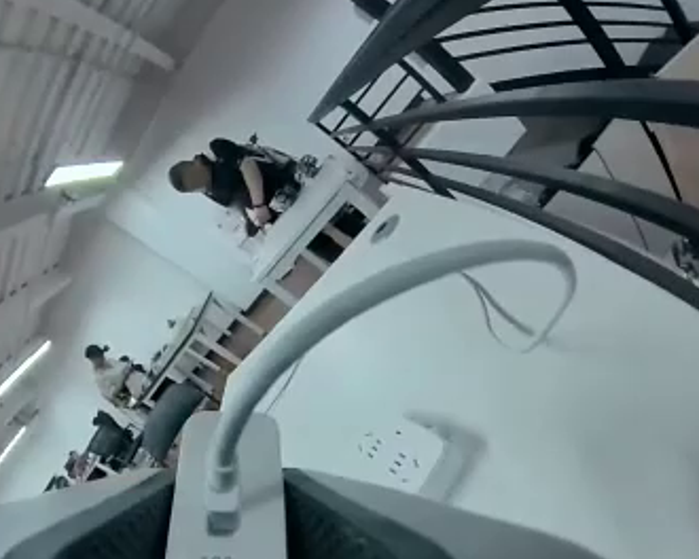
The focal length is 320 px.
the white charger @ (225,555) to the point at (287,225) straight line (centimetres): 152
3D distance between the point at (176,170) and the point at (109,255) (centimetres): 286
the point at (214,221) camera distance (centimetres): 361
farther from camera (the point at (287,225) vs the white charger @ (225,555)): point at (287,225)
